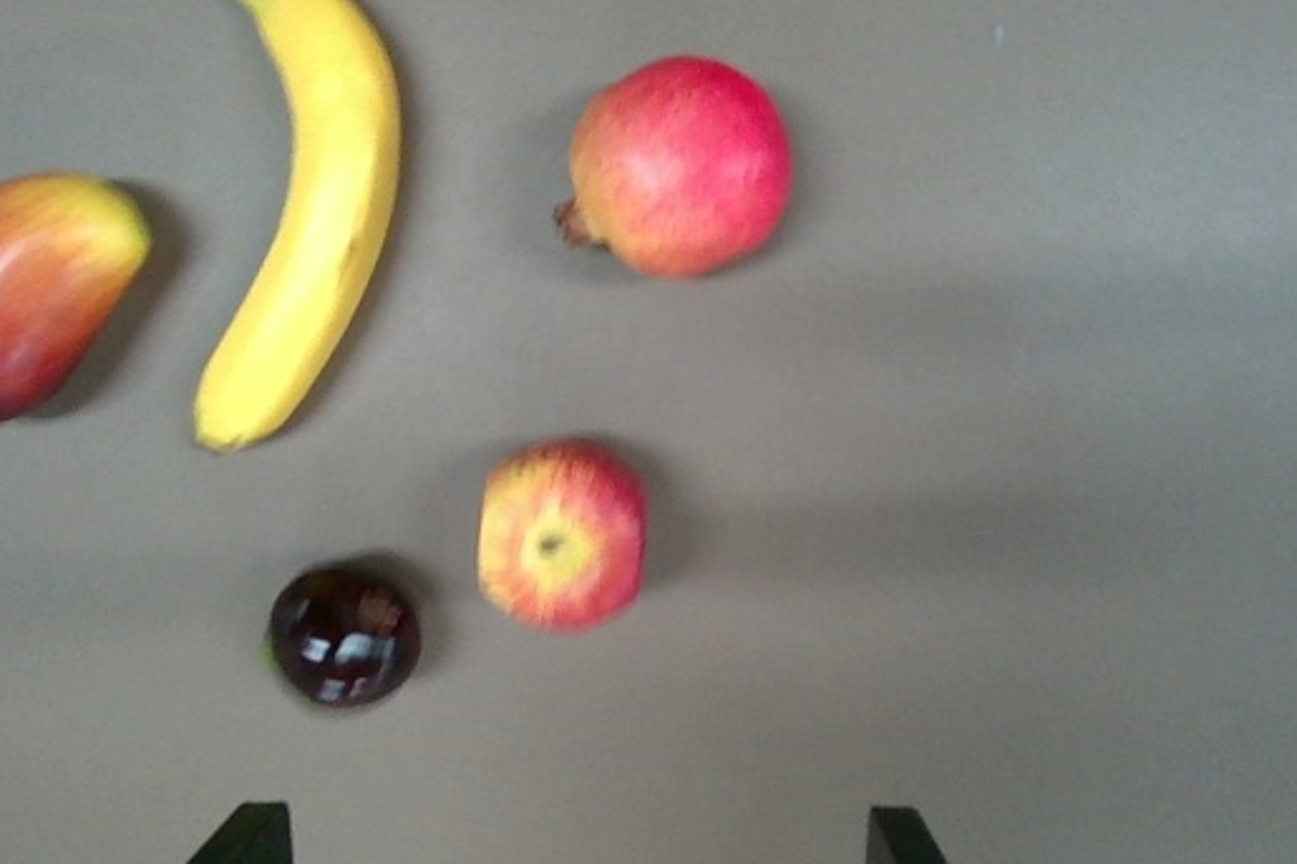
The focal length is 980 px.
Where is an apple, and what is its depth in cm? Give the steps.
Pixel: (565, 535)
Opposite edges: (561, 442), (561, 630)
Apparent size = 630 - 442 = 188 px
Real size: about 7.0 cm
Distance = focal length * real size / apparent size = 980 * 7.0 / 188 = 36.5 cm
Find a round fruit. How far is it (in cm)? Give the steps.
Pixel: (678, 167)
Opposite edges: (573, 144), (792, 191)
Apparent size = sqrt((792 - 573)^2 + (191 - 144)^2) = 224 px
Real size: about 7.9 cm
Distance = focal length * real size / apparent size = 980 * 7.9 / 224 = 34.6 cm
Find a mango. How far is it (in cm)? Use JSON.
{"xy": [3, 295], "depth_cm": 35.1}
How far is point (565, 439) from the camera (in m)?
0.412
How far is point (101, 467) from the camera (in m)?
0.419
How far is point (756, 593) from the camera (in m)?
0.424
